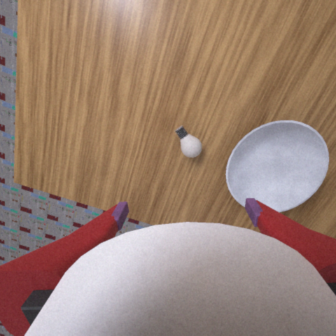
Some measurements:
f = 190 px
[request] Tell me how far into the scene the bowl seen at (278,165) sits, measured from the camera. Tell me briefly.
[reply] Maybe 0.314 m.
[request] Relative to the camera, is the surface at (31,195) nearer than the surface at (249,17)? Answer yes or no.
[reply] no
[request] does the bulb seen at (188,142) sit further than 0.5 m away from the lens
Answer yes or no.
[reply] no
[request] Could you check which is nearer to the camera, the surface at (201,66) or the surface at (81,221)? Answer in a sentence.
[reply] The nearer one is the surface at (201,66).
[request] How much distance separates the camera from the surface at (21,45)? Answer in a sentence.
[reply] It's about 0.297 m away.
